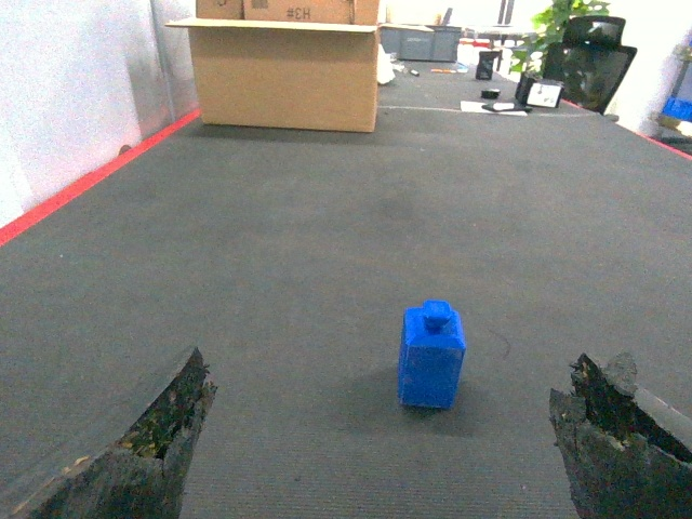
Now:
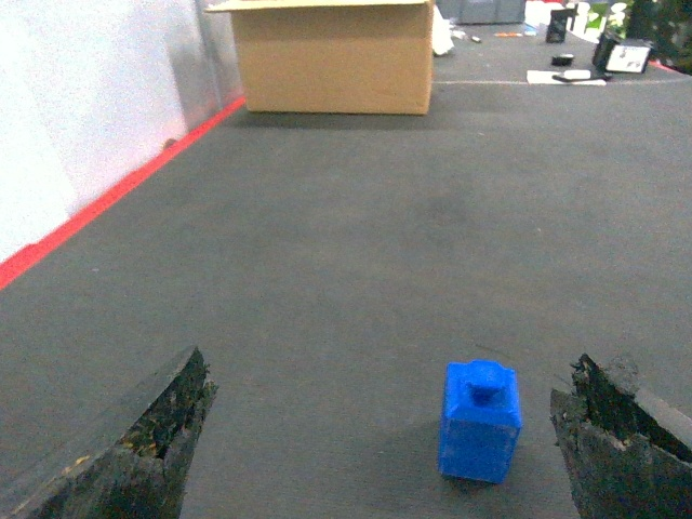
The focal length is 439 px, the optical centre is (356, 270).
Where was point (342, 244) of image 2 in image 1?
[302, 236]
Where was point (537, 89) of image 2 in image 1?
[469, 116]
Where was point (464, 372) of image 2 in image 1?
[419, 312]
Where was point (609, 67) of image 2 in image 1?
[529, 101]
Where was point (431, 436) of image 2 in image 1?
[391, 377]
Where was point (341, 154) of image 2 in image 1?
[295, 162]
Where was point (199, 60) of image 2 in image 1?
[155, 72]
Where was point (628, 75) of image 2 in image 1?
[545, 108]
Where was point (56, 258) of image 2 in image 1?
[17, 247]
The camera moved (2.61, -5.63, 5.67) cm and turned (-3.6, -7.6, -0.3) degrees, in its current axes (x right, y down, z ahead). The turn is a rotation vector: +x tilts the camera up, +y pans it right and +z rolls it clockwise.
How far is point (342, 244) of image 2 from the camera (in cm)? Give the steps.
In image 1: (302, 236)
Lens distortion: small
Corrected for the turn = (302, 236) rotated by (3.6, 7.6, 0.3) degrees = (361, 208)
Disparity in y = 208 - 244 = -36 px
Pixels from centre = 208 - 270 = -62 px
Depth = (focal length × move down - pixels from centre × move ahead) / disparity = (439 × (-5.63) - (-62) × 5.67) / (-36) = (-2471.57 - (-351.54)) / (-36) = -2120.03 / (-36) = 58.9 cm
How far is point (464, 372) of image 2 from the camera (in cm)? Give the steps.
In image 1: (419, 312)
Lens distortion: small
Corrected for the turn = (419, 312) rotated by (3.6, 7.6, 0.3) degrees = (479, 286)
Disparity in y = 286 - 372 = -86 px
Pixels from centre = 286 - 270 = 16 px
Depth = (focal length × move down - pixels from centre × move ahead) / disparity = (439 × (-5.63) - 16 × 5.67) / (-86) = (-2471.57 - 90.72) / (-86) = -2562.29 / (-86) = 29.8 cm
